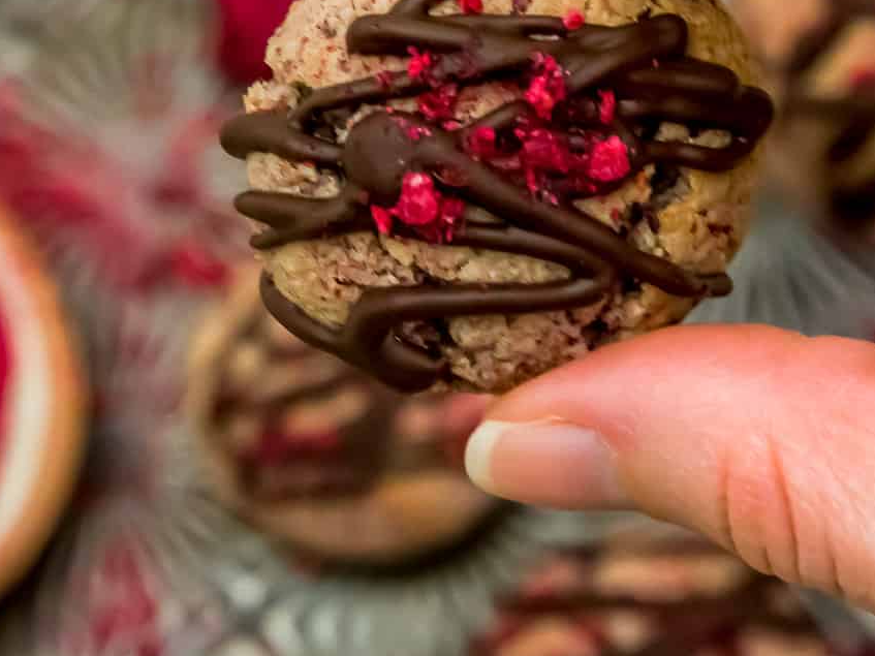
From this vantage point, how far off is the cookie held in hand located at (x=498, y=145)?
Roughly 186 millimeters
